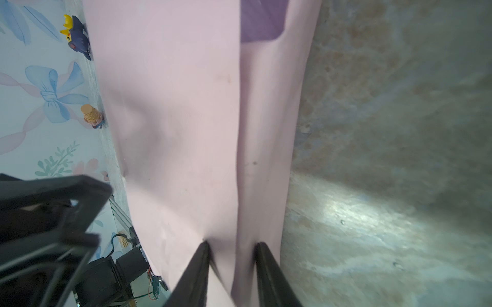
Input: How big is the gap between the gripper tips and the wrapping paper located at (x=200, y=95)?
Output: 7.9 cm in a straight line.
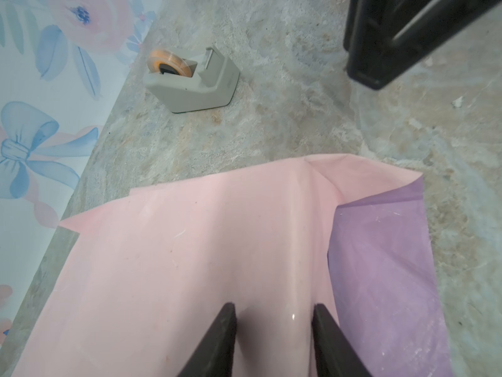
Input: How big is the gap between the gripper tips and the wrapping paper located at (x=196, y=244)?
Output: 5.3 cm in a straight line.
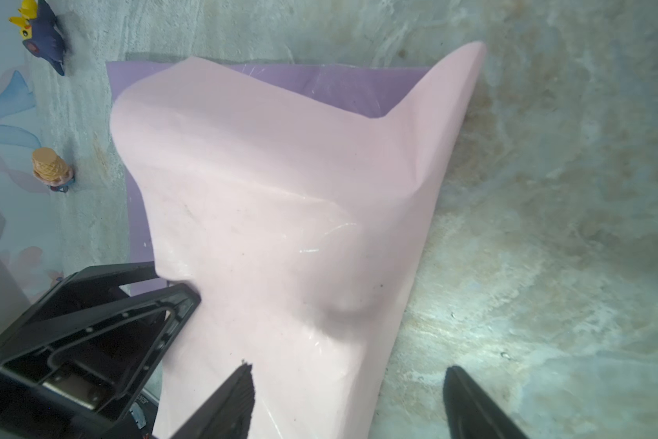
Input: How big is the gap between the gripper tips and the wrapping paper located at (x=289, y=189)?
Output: 6.8 cm in a straight line.
